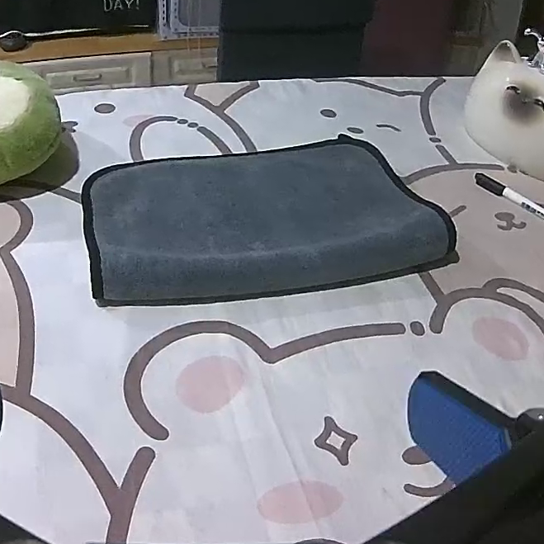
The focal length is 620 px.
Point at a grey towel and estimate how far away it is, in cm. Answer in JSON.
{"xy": [309, 217], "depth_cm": 52.8}
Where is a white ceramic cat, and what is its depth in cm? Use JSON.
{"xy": [538, 125], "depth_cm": 58.7}
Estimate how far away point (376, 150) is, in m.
0.61
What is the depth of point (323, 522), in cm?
32.2
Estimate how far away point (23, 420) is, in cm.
37.1
